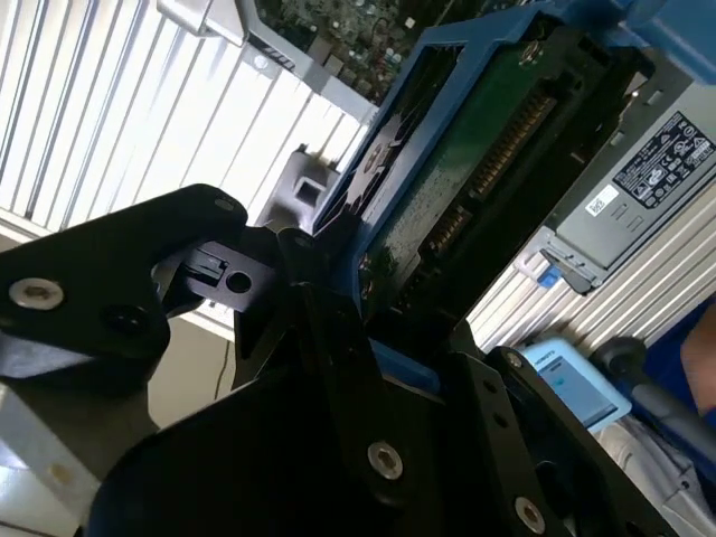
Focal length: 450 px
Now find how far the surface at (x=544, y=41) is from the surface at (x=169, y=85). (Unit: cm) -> That's roughly 45.5 cm.
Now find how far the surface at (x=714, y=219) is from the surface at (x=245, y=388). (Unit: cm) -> That's roughly 69.0 cm.
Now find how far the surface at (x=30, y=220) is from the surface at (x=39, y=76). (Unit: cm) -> That's roughly 17.9 cm.
